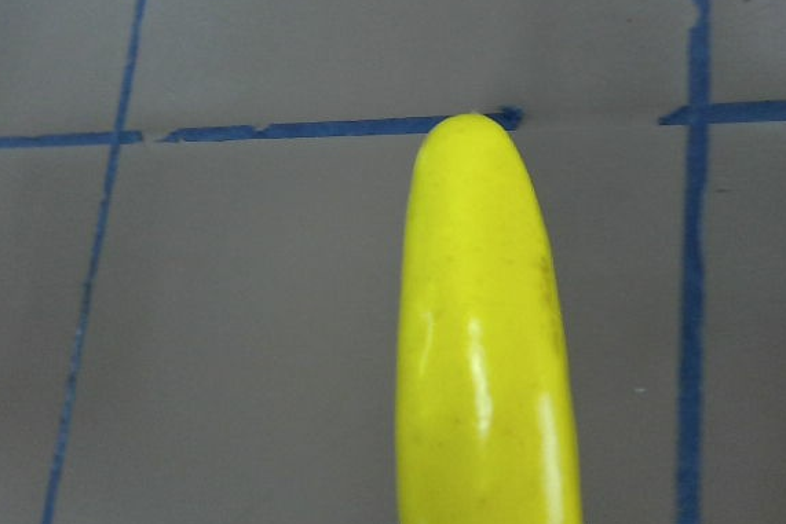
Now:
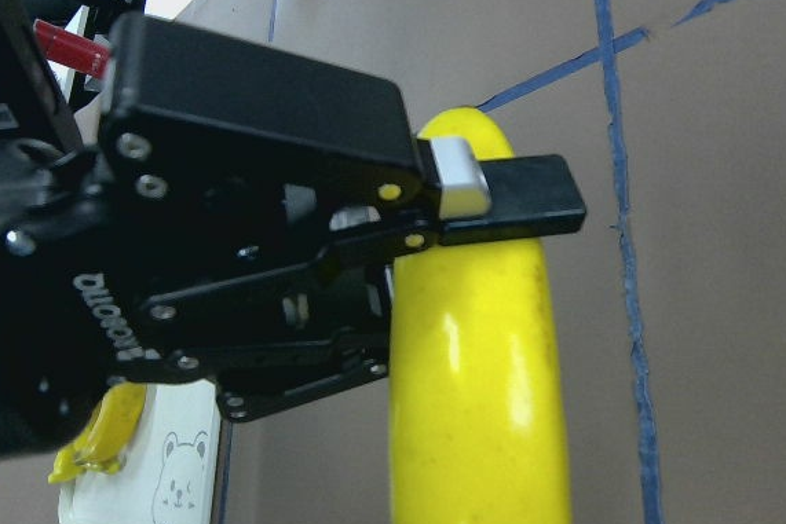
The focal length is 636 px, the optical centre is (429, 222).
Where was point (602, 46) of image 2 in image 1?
[113, 133]
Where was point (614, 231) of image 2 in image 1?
[82, 288]
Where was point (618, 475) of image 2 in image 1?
[40, 463]
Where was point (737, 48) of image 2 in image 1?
[180, 181]
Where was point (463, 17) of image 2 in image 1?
[39, 45]
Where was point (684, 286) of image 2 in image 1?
[106, 344]
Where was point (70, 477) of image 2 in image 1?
out of view
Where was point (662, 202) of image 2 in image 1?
[112, 278]
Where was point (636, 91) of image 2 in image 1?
[123, 183]
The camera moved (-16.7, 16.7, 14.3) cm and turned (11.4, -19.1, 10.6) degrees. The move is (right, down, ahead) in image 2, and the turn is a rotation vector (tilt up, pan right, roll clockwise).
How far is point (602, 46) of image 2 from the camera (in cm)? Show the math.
In image 1: (113, 133)
Lens distortion: small
Corrected for the turn = (113, 133) rotated by (-11.4, 19.1, -10.6) degrees = (348, 298)
Disparity in x = 348 − 602 = -254 px
Pixels from centre = 348 − 429 = -81 px
Depth = (focal length × move right − pixels from centre × move ahead) ÷ disparity = (636 × (-16.7) − (-81) × 14.3) ÷ (-254) = (-10621.2 − (-1158.3)) ÷ (-254) = -9462.9 ÷ (-254) = 37.3 cm
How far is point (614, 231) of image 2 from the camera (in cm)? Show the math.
In image 1: (82, 288)
Lens distortion: small
Corrected for the turn = (82, 288) rotated by (-11.4, 19.1, -10.6) degrees = (340, 447)
Disparity in x = 340 − 614 = -274 px
Pixels from centre = 340 − 429 = -89 px
Depth = (focal length × move right − pixels from centre × move ahead) ÷ disparity = (636 × (-16.7) − (-89) × 14.3) ÷ (-274) = (-10621.2 − (-1272.7)) ÷ (-274) = -9348.5 ÷ (-274) = 34.1 cm
